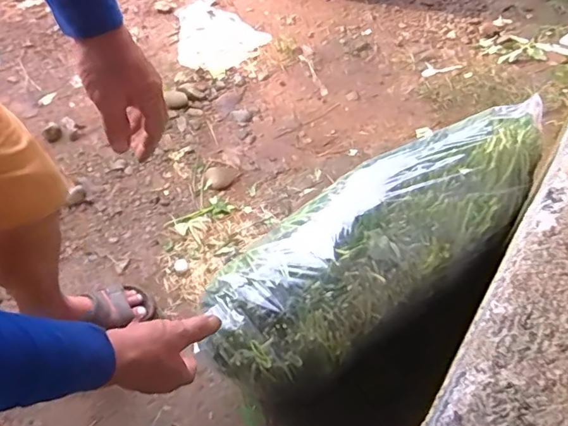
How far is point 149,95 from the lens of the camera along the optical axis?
487mm

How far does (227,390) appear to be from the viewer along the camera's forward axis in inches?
37.39

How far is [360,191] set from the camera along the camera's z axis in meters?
0.812

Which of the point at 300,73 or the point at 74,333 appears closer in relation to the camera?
the point at 74,333

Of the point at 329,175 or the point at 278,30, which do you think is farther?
the point at 278,30

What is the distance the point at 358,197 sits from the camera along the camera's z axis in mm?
794

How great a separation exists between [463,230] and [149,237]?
30.17 inches

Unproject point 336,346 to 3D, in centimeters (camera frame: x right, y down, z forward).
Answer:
(7.8, 19.7, 70.7)

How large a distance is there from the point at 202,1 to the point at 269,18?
299 mm

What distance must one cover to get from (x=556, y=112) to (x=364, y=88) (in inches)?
23.91

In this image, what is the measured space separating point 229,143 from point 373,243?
80.3 centimetres

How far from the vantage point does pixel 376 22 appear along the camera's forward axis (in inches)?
76.34

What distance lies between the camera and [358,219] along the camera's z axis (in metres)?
0.767

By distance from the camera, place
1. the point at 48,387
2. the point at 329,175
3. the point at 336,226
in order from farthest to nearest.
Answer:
the point at 329,175, the point at 336,226, the point at 48,387

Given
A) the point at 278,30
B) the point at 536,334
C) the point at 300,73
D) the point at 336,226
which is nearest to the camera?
the point at 536,334

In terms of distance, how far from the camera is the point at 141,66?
0.482 m

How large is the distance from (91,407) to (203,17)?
60.67 inches

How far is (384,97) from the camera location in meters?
1.623

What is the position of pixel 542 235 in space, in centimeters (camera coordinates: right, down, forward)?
(21.4, 1.9, 39.7)

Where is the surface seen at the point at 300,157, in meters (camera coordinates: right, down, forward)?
(0.048, -0.163, 1.411)

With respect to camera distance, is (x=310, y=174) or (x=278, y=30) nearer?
(x=310, y=174)

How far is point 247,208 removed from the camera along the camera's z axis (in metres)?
1.295

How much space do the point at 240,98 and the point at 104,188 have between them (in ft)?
1.818
